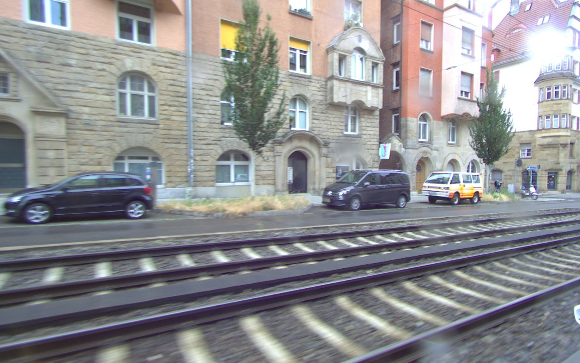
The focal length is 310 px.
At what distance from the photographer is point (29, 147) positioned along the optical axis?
473 inches

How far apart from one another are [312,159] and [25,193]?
13790 mm

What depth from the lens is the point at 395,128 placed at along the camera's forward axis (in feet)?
81.7

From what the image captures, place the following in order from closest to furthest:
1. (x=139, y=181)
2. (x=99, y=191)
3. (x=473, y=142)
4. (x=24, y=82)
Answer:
(x=99, y=191), (x=139, y=181), (x=24, y=82), (x=473, y=142)

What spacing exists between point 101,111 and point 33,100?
223cm

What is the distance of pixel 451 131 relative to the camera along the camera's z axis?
2741 centimetres

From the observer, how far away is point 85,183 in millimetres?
9257

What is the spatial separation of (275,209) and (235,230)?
4979 mm

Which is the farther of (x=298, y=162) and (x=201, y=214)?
(x=298, y=162)

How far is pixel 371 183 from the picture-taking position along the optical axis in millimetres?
15198

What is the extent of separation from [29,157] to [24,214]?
16.2ft

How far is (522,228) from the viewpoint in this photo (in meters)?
8.97

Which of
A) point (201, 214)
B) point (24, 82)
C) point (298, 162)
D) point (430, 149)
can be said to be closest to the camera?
point (201, 214)

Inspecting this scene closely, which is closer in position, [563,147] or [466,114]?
[466,114]

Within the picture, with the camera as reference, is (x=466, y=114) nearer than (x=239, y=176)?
No

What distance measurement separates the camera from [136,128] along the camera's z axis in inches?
548

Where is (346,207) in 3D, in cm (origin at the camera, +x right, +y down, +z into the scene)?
(259, 116, 1421)

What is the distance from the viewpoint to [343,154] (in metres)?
20.8

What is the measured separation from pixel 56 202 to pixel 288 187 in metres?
12.0

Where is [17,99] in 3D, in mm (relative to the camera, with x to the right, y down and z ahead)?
(-10294, -2957, 11719)

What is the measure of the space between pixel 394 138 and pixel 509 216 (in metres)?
11.1

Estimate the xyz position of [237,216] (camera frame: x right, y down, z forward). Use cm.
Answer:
(-189, 122, 1131)

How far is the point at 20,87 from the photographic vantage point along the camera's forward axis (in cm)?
1175
